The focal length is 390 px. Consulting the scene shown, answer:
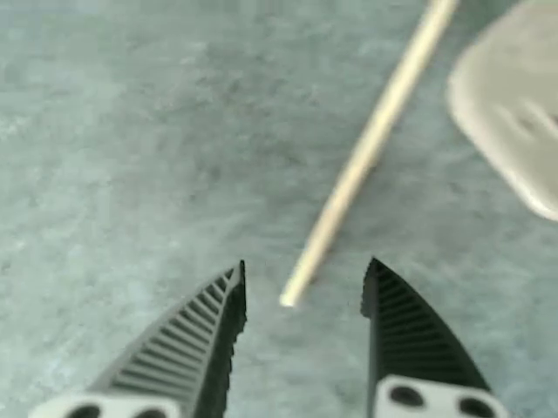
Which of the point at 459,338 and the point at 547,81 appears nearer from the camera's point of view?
the point at 547,81

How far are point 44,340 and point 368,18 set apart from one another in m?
0.189

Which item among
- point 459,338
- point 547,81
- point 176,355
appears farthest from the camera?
point 459,338

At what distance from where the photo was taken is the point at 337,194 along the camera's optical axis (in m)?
0.149

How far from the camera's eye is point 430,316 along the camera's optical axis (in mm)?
101

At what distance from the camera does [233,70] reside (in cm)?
14.7

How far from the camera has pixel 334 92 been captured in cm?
14.3

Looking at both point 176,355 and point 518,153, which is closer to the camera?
point 176,355

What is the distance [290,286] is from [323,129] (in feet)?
0.205

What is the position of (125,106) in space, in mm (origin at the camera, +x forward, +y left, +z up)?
(154, 59, 40)

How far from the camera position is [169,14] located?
146 millimetres

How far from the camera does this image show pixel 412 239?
0.148 meters

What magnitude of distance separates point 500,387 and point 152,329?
136 millimetres

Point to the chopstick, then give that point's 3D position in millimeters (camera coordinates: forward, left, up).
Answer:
(366,158), at (145, -33, 19)

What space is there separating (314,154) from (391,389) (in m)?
0.091

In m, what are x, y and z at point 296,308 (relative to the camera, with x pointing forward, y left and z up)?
(0.158, -0.007, -0.040)

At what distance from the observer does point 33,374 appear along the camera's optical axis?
0.180 meters

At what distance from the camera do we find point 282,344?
0.162 metres
